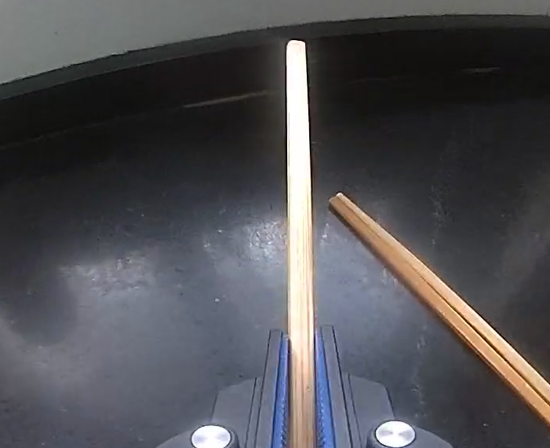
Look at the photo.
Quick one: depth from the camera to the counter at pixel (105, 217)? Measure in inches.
Depth: 10.2 in.
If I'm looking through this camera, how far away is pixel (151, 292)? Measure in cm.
23.1 cm or so.
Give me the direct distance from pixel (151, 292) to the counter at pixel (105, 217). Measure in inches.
Approximately 2.3 in.
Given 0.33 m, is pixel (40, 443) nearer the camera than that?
yes
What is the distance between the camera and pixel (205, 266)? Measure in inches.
Its depth is about 9.4 in.
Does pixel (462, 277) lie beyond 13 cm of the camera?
yes
